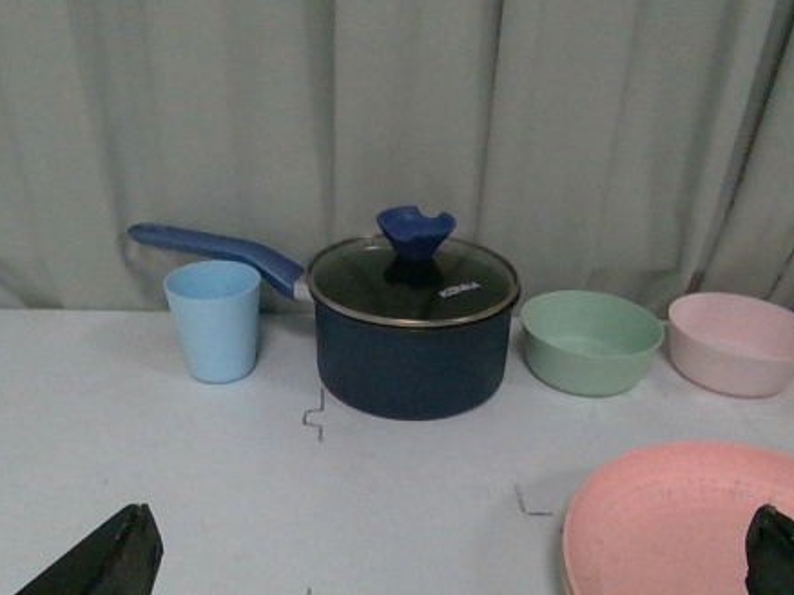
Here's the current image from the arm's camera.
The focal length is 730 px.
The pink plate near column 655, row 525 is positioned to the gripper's right.
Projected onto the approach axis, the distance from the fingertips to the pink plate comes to 259 millimeters.
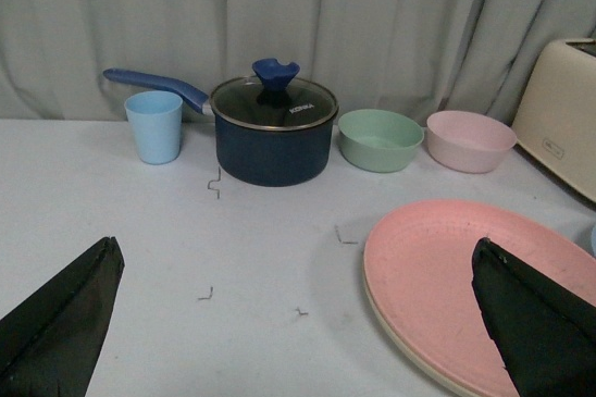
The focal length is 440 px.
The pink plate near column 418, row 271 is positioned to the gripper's right.
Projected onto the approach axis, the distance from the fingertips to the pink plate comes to 230 millimeters.
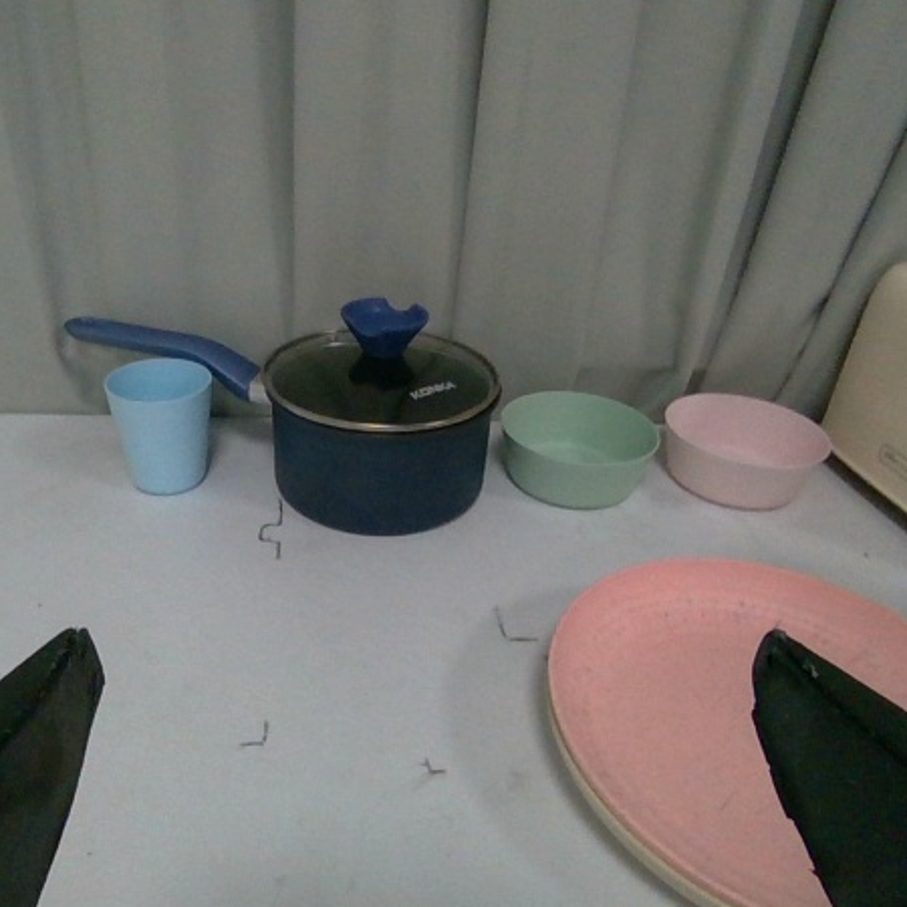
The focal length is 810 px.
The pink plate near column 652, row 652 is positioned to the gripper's right.
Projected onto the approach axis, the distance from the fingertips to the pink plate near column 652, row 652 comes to 259 millimeters.
